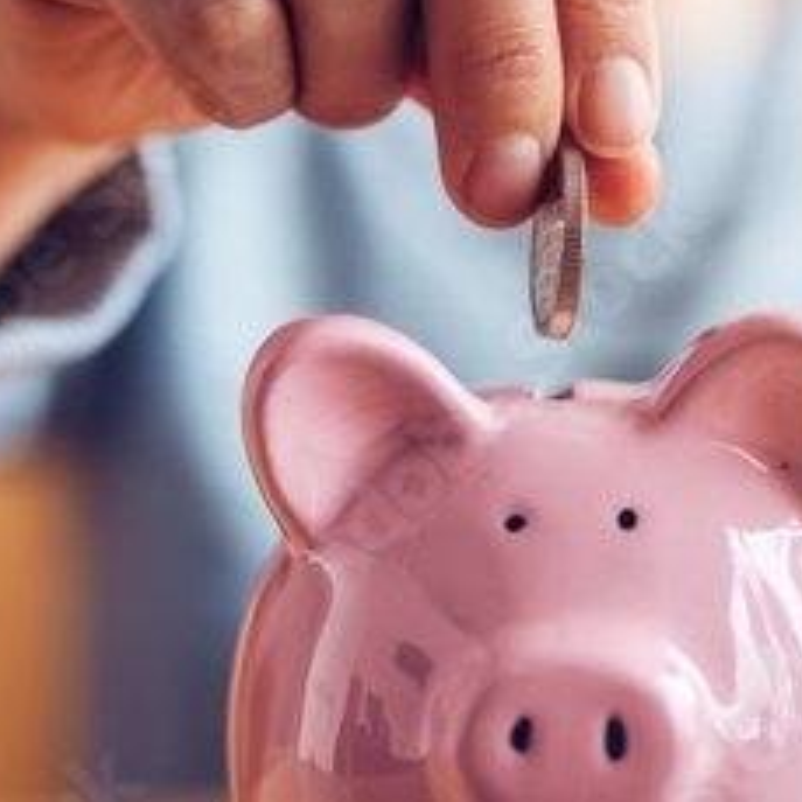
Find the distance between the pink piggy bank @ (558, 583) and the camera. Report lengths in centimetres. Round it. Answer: 38 cm
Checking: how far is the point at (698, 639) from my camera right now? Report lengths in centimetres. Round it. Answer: 38 cm
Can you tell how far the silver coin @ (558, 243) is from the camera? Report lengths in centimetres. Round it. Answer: 40 cm
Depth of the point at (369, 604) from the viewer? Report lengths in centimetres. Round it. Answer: 39 cm
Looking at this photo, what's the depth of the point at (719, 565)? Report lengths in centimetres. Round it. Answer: 39 cm
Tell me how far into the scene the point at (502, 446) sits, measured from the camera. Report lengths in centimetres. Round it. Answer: 40 cm
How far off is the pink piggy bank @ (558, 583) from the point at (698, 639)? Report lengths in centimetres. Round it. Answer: 2 cm
